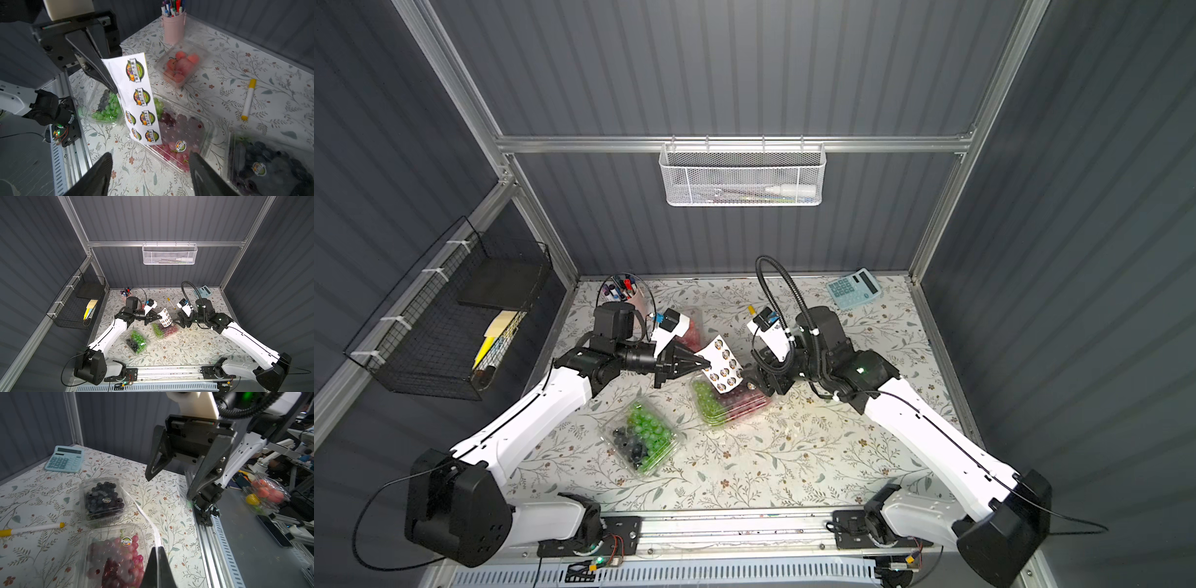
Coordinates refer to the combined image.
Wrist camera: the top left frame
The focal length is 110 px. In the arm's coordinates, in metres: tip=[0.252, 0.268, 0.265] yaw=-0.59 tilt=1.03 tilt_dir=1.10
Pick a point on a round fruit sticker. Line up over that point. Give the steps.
Round fruit sticker: at (180, 145)
Going straight down, the gripper lands at: (169, 166)
Error right in the picture ≈ 0.032 m
Error up in the picture ≈ 0.036 m
Picture right, in the arm's axes = (cos(yaw), sin(yaw)) = (cos(-0.59), sin(-0.59)) = (0.831, -0.556)
Picture up, in the arm's axes = (-sin(yaw), cos(yaw)) = (0.556, 0.831)
Move = error right · picture right + error up · picture up = 0.032 · (0.831, -0.556) + 0.036 · (0.556, 0.831) = (0.047, 0.012) m
Target = tip + move = (0.252, 0.268) + (0.047, 0.012) = (0.299, 0.280) m
Distance to move = √(0.047² + 0.012²) = 0.049 m
Lined up before moving (within 0.02 m)? 0.049 ≥ 0.02, so no
